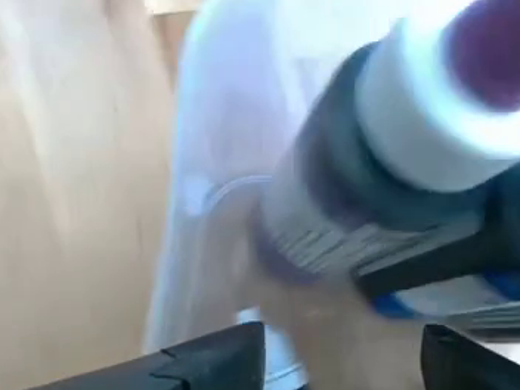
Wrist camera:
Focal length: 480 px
1. lateral delta fingertips to the purple-tipped bottle at pixel (443, 113)
Answer in inches. Format: JSON Positive means left.
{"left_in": -0.3}
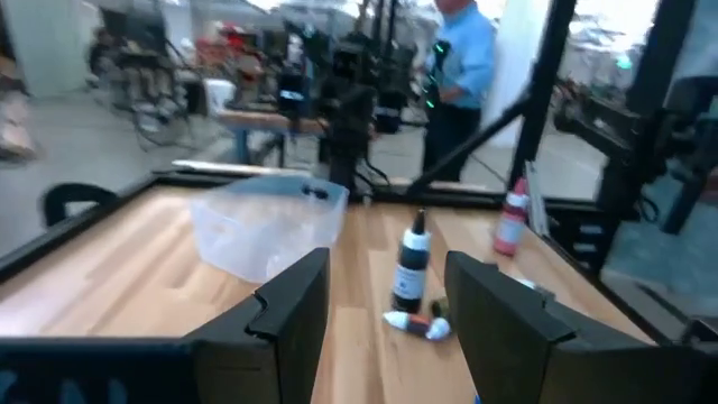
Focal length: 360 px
2. lateral delta fingertips to the bottles at pixel (414, 267)
Answer in inches. Format: JSON Use signs: + is left.
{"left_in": -1.8}
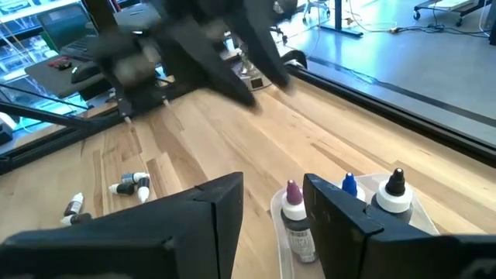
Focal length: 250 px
3. lateral delta fingertips to the bottles at pixel (298, 227)
Answer in inches. Format: JSON Count left as positive.
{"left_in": -1.3}
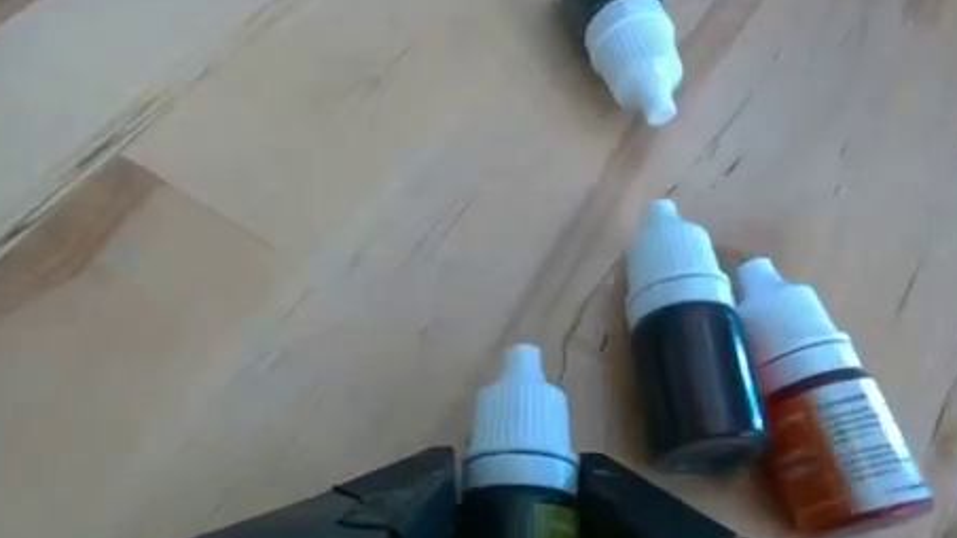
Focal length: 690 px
4. lateral delta fingertips to the brown bottle at pixel (697, 361)
Answer in inches. Format: JSON Positive means left.
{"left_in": -1.0}
